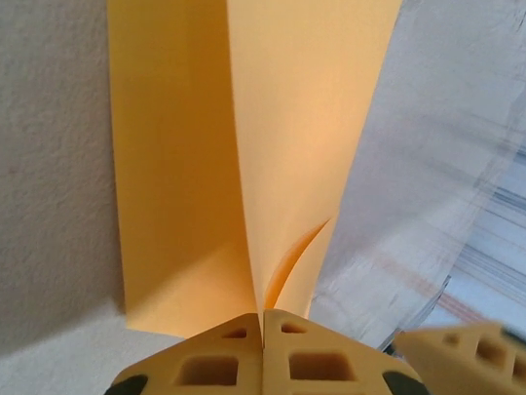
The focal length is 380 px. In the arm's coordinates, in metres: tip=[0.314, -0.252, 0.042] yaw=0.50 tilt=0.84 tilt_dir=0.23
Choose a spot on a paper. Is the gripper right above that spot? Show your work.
Paper: at (247, 59)
Spot straight below the gripper: (209, 284)
Gap right in the picture ≈ 0.020 m
Gap up in the picture ≈ 0.055 m
Picture right, in the arm's axes = (cos(yaw), sin(yaw)) = (cos(0.50), sin(0.50)) = (0.878, 0.479)
Picture up, in the arm's axes = (-sin(yaw), cos(yaw)) = (-0.479, 0.878)
Move = gap right · picture right + gap up · picture up = 0.020 · (0.878, 0.479) + 0.055 · (-0.479, 0.878) = (-0.009, 0.058) m
Goal = tip + move = (0.314, -0.252) + (-0.009, 0.058) = (0.305, -0.194) m
Length of the move = √((-0.009)² + 0.058²) = 0.059 m
Lined up (within 0.02 m)? 0.059 ≥ 0.02, so no
